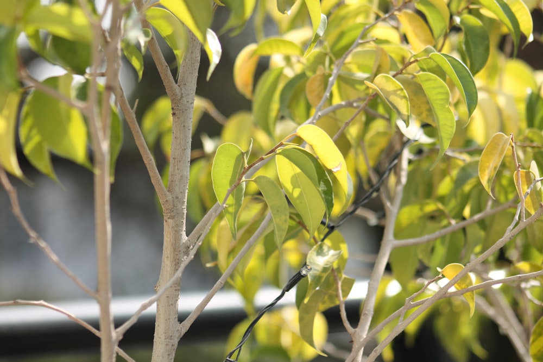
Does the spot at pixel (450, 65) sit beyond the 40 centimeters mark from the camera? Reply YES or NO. YES.
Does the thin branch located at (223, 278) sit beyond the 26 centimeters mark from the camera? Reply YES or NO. YES.
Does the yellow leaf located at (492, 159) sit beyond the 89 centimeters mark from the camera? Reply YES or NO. NO.
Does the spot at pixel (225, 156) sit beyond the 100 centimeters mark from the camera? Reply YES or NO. NO.
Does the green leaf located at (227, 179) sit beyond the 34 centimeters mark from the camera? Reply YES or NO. YES.
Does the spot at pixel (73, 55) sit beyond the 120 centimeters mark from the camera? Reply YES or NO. NO.
